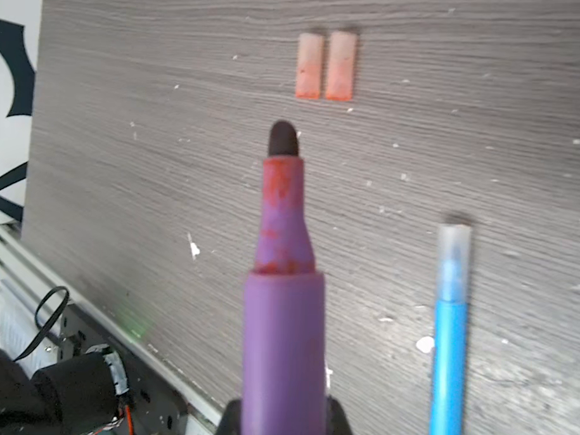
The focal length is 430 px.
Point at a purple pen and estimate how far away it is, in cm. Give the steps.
Pixel: (285, 285)
Opposite edges: (243, 337), (324, 338)
Span in the image = √((324 - 243)² + (338 - 337)²) = 81 px
Actual span ≈ 1.4 cm
Distance = focal length × actual span / span in the image = 430 × 1.4 / 81 = 7.4 cm
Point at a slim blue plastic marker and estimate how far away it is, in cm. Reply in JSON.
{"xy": [454, 234], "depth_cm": 21.5}
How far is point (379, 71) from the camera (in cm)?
25.1
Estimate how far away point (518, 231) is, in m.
0.206
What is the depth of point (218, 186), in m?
0.337
